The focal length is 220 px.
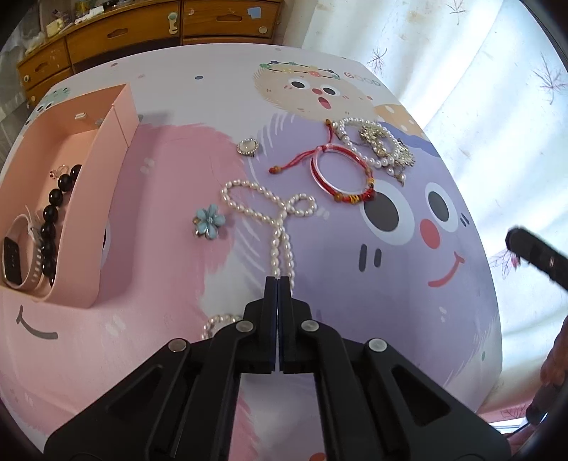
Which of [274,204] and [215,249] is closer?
[215,249]

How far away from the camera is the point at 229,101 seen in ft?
0.662

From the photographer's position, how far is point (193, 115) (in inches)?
7.22

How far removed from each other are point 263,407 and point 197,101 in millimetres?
272

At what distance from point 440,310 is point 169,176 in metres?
0.264

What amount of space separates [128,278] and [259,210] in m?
0.103

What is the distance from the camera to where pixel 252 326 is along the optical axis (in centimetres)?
7.4

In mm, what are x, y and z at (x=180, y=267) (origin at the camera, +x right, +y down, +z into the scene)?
(-62, 28, 126)

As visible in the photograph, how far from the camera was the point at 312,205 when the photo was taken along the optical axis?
6.47 inches

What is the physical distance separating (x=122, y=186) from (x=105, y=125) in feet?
0.167

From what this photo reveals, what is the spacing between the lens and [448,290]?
0.162 meters

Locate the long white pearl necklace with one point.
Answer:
(273,220)

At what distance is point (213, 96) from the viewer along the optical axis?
7.94 inches

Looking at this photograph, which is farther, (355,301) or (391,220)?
(391,220)

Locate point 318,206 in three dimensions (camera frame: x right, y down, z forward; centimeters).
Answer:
(3.1, -1.2, 16.6)

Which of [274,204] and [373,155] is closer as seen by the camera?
[274,204]

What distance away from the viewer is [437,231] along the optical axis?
189 mm

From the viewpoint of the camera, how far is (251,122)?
0.631 ft
